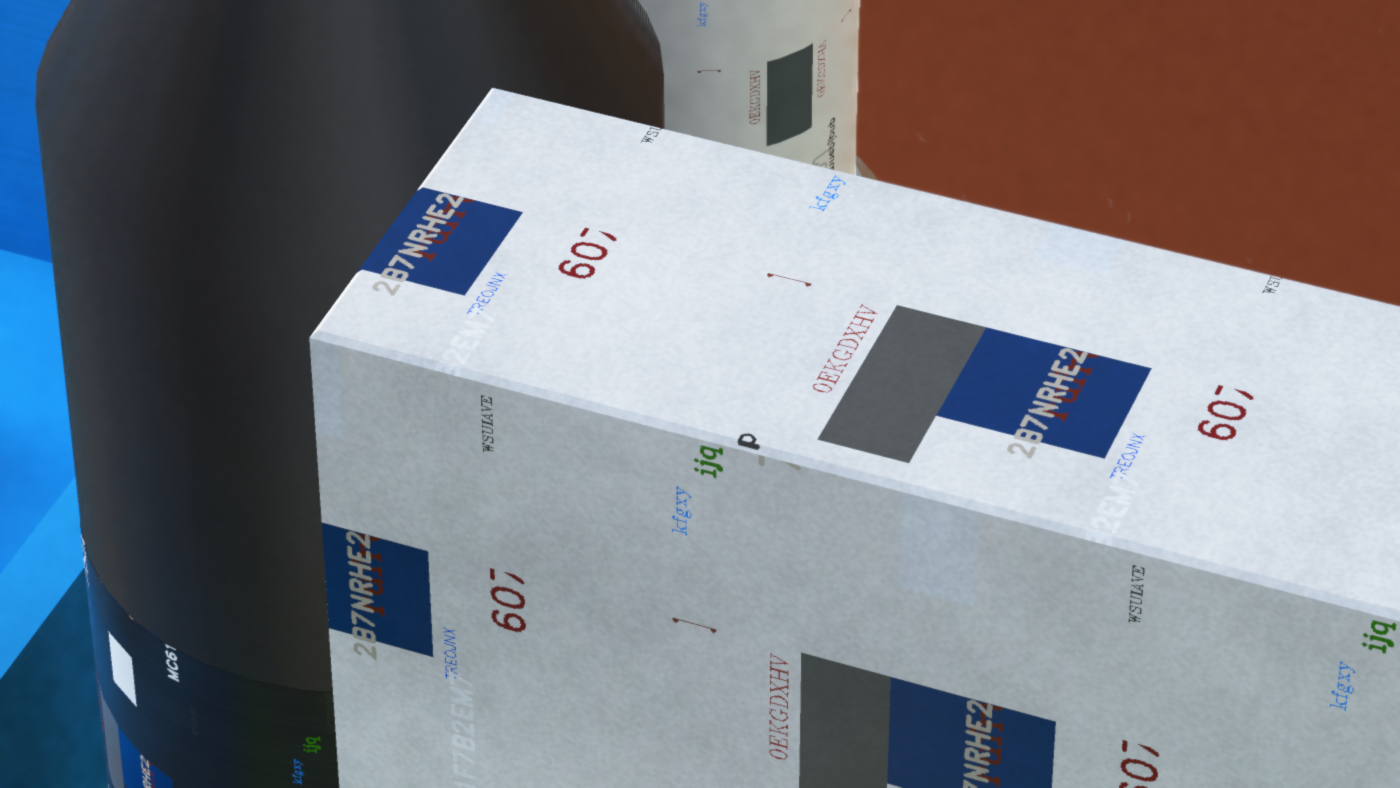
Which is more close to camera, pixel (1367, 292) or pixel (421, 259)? pixel (421, 259)
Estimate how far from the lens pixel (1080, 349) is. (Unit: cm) 58.5 cm
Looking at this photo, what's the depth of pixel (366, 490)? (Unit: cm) 60.0 cm
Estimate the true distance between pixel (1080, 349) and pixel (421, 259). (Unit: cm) 8.0 cm
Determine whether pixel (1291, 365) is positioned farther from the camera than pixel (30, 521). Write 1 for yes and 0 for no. 0
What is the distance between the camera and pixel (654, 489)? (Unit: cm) 58.1 cm
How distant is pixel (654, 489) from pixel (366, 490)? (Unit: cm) 4.0 cm
